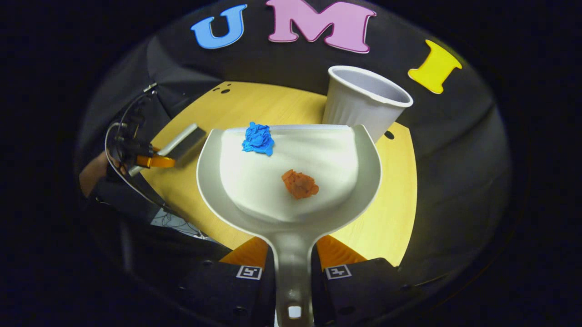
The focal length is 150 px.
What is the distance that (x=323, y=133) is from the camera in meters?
0.185

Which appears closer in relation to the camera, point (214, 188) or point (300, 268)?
point (300, 268)

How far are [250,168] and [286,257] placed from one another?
0.124 m

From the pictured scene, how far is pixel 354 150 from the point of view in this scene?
17.9 cm

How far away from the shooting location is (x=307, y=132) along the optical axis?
0.185 m

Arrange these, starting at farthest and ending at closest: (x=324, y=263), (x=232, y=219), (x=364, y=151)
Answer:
(x=364, y=151), (x=232, y=219), (x=324, y=263)

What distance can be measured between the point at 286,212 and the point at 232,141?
0.431ft

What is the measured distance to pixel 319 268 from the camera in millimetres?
73

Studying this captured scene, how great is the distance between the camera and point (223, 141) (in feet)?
0.622

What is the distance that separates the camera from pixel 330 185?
0.535 ft

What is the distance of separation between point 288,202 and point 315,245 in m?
0.065

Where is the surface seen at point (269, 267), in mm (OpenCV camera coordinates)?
(-15, 76, 74)

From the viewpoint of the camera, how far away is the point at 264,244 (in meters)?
0.108

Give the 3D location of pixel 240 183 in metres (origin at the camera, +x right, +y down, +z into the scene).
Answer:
(-0.062, 0.022, 0.167)

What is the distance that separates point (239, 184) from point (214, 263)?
0.375 ft

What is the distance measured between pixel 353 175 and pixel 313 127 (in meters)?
0.086

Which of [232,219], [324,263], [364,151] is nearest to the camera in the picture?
[324,263]

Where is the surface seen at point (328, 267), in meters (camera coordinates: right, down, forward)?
(0.022, 0.069, 0.066)

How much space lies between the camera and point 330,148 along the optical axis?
18.1 cm

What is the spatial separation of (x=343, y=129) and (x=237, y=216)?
179 millimetres

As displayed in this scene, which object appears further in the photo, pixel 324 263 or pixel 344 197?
pixel 344 197

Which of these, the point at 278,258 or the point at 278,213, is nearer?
the point at 278,258

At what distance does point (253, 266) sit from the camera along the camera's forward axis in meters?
0.068
